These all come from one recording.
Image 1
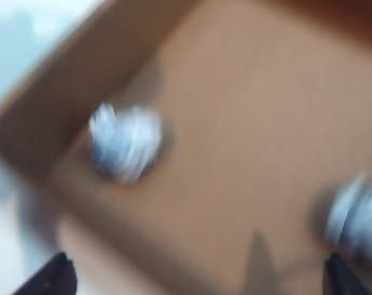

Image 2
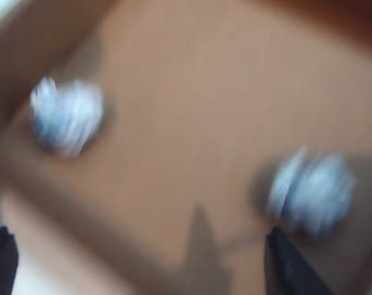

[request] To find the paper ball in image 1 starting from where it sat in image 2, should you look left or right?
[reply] Right.
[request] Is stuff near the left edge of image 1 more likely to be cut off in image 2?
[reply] Yes.
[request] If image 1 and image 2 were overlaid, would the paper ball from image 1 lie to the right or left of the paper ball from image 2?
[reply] Right.
